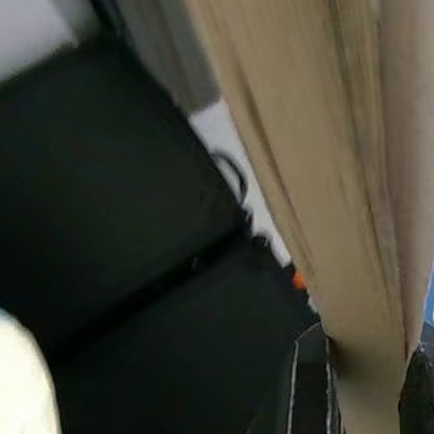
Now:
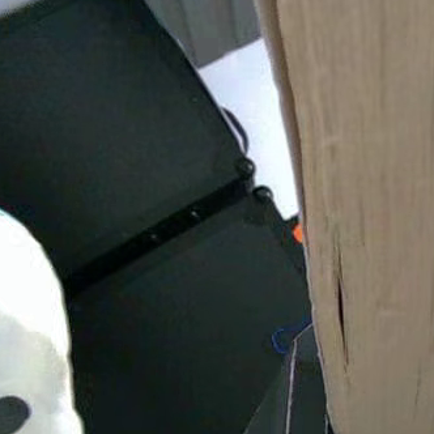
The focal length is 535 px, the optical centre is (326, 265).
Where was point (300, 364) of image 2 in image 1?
on the gripper
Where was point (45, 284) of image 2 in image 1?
[36, 383]
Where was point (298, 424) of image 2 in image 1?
on the gripper
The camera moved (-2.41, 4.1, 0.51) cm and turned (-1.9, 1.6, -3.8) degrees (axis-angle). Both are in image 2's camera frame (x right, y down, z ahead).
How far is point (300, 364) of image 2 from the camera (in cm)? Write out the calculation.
Match in image 1: it moves with the camera, so can't triangulate
Depth by eye ≈ 8.1 cm
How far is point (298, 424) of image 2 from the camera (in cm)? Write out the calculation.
Match in image 1: it moves with the camera, so can't triangulate
Depth by eye ≈ 7.1 cm
